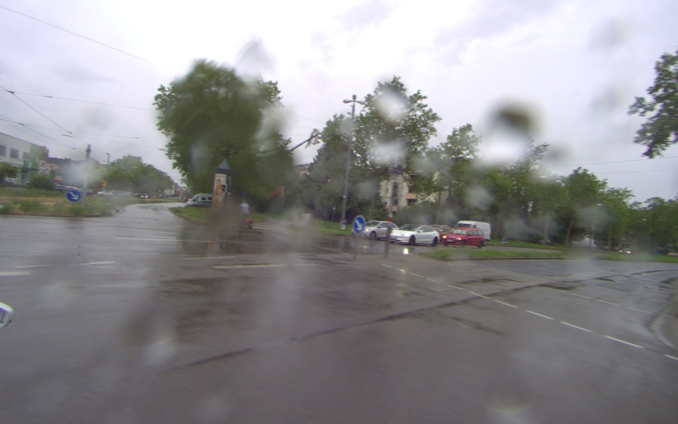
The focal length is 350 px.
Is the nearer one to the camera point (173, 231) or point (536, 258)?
point (173, 231)

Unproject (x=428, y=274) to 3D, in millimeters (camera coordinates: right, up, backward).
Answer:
(2610, -1520, -10364)

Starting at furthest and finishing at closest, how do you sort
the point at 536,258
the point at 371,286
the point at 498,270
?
the point at 536,258 → the point at 498,270 → the point at 371,286

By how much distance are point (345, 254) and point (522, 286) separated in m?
5.90

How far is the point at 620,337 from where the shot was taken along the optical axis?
19.3ft

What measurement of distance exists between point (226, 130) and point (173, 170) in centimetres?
1327

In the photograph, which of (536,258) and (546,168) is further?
(546,168)

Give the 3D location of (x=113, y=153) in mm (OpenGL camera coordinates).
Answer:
(-11227, 3259, -17240)

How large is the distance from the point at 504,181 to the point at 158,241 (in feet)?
151

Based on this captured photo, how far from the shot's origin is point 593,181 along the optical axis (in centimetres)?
5913

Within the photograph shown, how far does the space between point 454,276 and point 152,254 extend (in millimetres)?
8424

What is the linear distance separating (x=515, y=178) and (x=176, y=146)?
45.4m

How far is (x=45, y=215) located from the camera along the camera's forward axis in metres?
15.0

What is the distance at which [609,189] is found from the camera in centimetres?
6822

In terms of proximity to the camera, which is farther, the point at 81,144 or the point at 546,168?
the point at 546,168

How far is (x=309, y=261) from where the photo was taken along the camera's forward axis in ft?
32.4

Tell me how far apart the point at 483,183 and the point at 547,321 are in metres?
43.6

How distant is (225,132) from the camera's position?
34.8 metres

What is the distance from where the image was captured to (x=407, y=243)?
2254 cm

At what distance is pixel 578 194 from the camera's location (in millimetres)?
59501

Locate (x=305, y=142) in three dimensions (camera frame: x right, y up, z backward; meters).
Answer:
(-2.16, 4.69, -21.44)

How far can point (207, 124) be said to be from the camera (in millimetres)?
32318

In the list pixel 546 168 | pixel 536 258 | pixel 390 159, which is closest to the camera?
pixel 536 258
